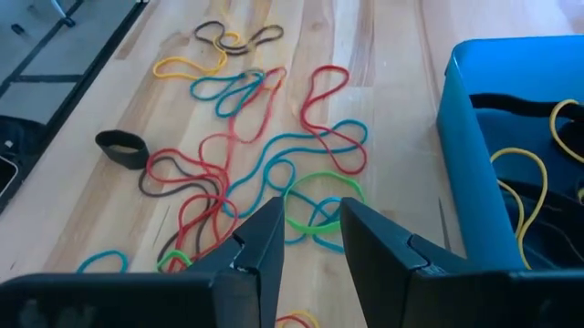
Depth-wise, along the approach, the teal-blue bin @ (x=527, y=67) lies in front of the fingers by 137 mm.
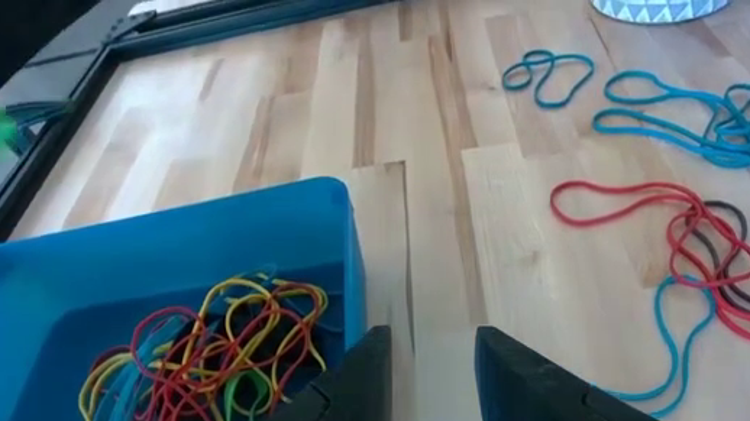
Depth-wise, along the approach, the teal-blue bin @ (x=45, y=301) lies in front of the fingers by 202 mm.
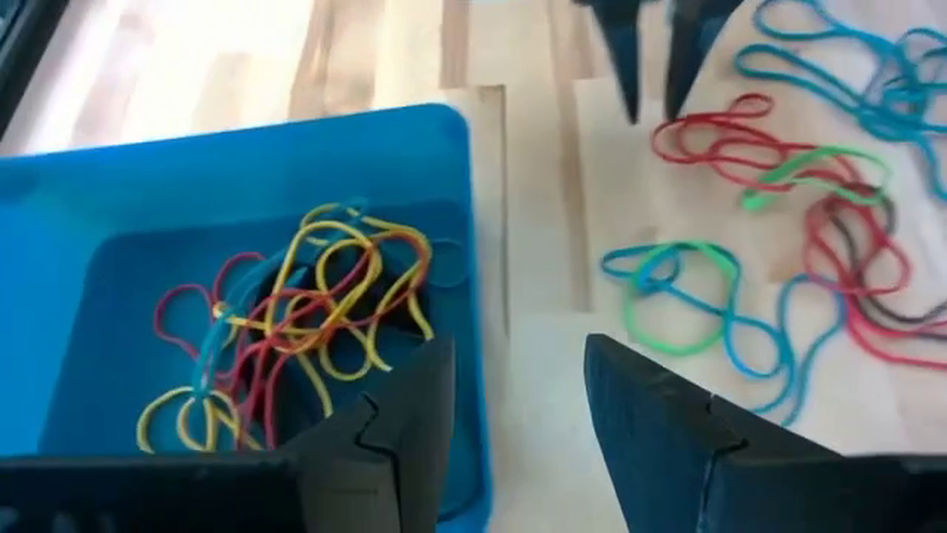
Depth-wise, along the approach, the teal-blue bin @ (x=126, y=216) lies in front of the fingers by 170 mm.
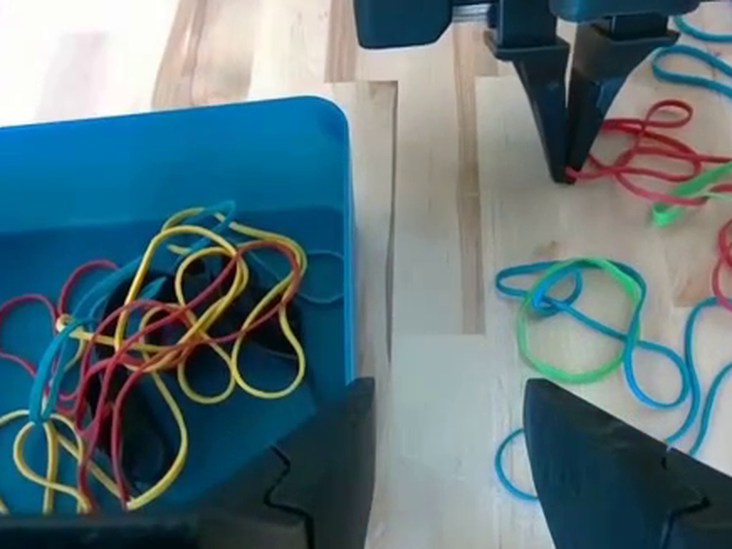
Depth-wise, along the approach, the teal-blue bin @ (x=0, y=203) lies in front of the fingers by 169 mm.
